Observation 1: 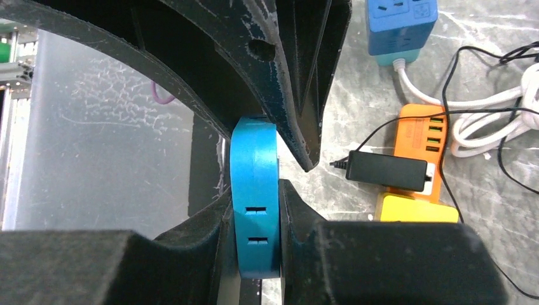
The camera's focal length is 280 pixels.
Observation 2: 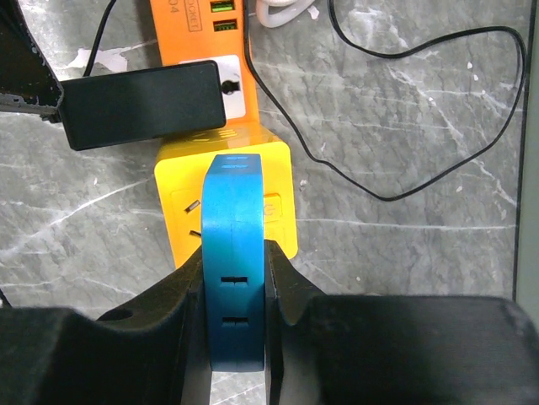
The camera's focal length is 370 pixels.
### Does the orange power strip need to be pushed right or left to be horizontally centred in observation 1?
Left.

